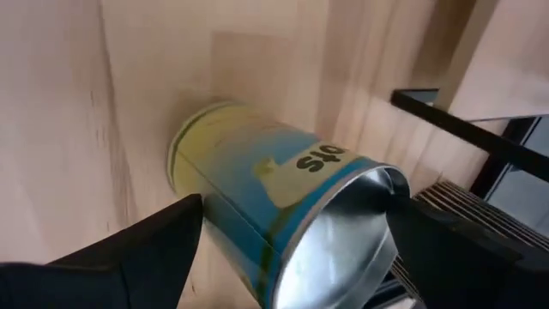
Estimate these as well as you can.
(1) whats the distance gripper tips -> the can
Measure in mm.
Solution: About 29 millimetres from the can.
